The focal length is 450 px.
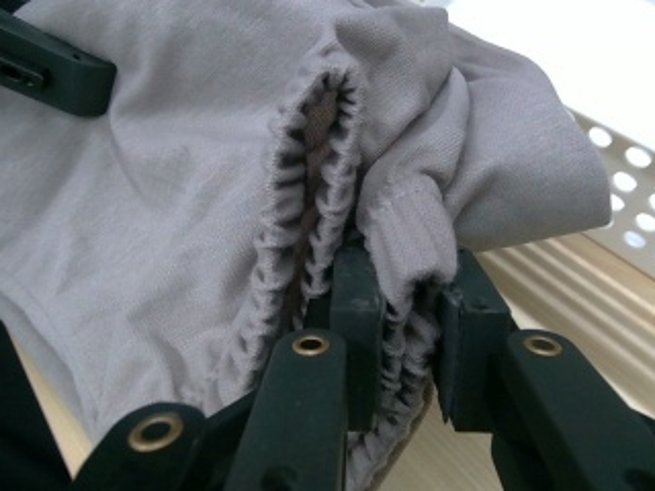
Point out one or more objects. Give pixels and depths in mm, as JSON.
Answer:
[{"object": "gathered waistband", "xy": [402, 307], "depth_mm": 81}]

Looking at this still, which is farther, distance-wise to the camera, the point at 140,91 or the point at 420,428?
the point at 420,428

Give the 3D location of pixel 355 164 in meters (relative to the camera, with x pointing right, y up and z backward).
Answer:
(0.006, 0.016, -0.090)

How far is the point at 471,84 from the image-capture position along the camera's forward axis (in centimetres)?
11.9

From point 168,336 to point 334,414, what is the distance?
94 millimetres

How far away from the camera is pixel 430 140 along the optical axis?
0.092 metres

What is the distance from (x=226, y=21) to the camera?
13.5 cm

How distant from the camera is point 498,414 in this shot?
0.239 feet

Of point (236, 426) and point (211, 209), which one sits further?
point (211, 209)

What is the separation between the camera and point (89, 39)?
0.157m

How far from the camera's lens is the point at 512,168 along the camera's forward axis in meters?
0.092

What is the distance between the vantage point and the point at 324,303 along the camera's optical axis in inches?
3.59

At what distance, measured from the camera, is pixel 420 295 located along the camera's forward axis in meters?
0.086

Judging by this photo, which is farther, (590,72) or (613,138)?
(590,72)

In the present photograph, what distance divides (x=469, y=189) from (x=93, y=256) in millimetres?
143

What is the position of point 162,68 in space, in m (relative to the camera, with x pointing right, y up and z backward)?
(-0.054, 0.058, -0.150)

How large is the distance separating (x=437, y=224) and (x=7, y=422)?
37.9 centimetres

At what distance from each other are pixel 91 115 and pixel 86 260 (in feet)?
0.179
